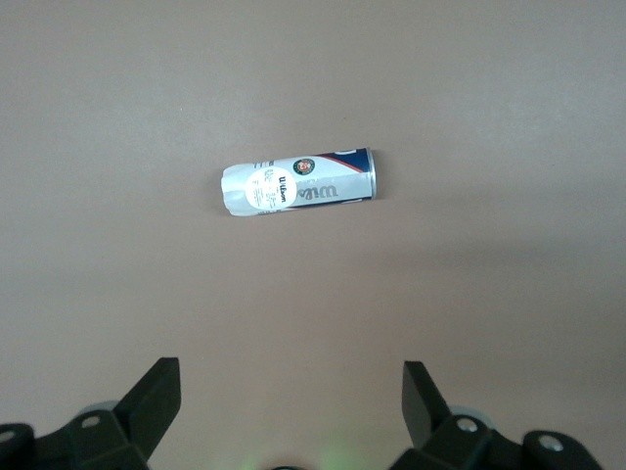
length the can please
Report lengths in cm. Just the number.
Answer:
20.9
Compared to 20 centimetres, is the can wider? Reply YES or NO.
Answer:
NO
What depth would a depth sensor at the camera report for the can (cm)? Just the number.
Answer:
51.5
